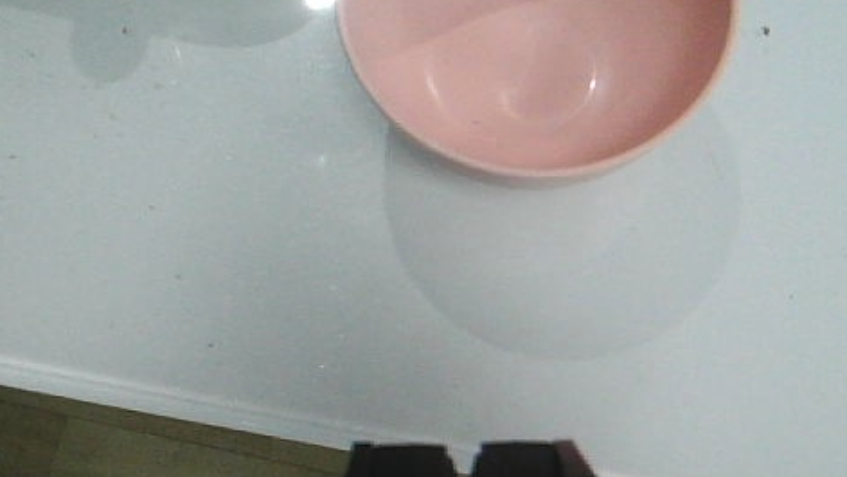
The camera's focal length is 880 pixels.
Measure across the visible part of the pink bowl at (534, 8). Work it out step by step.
Actual span: about 12.8 cm
Edge pixels: (338, 18), (731, 18)
Apparent span = 731 - 338 = 393 px
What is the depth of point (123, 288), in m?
0.321
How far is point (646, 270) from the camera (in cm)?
32.4
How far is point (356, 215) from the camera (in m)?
0.330
